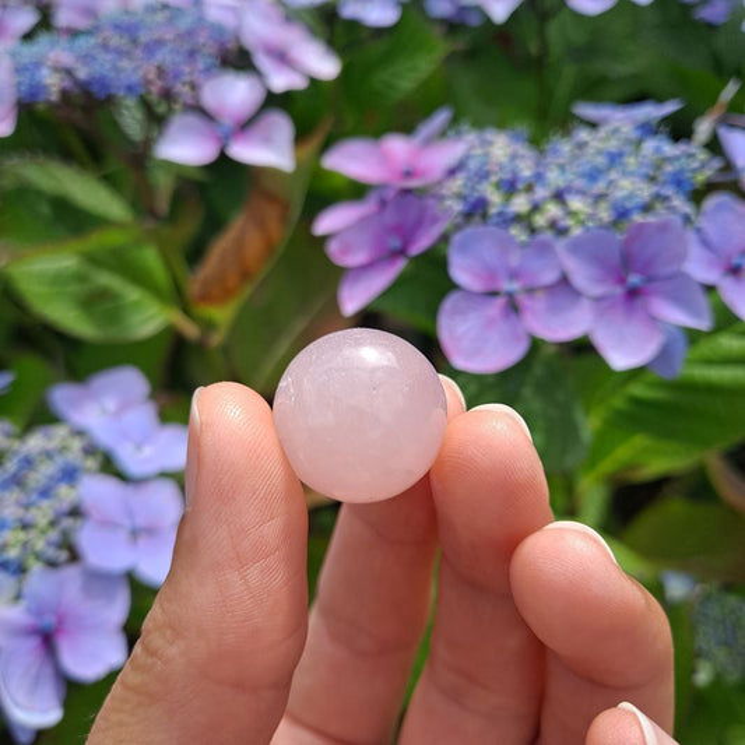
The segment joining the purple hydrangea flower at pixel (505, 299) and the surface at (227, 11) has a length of 10.5 cm.
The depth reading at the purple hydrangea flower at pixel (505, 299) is 26.1 cm.
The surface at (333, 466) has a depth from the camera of 21.5 cm.
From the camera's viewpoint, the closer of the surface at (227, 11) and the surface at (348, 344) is the surface at (348, 344).
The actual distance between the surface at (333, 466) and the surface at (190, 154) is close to 10.2 cm.
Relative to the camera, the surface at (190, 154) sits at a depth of 29.1 cm.
